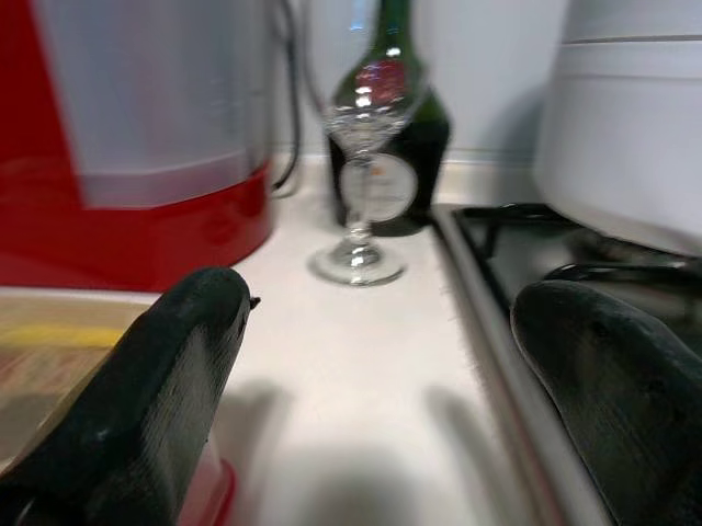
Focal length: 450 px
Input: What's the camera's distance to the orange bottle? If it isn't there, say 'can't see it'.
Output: can't see it
Input: If you measured straight from point 373,148 to point 622,104 with a ruler, what would you get?
Output: 0.136 m
Input: Tell me the distance between the dark bottle at 426,149 and point 514,430. If it isn't there, say 'can't see it'.
Output: 0.208 m
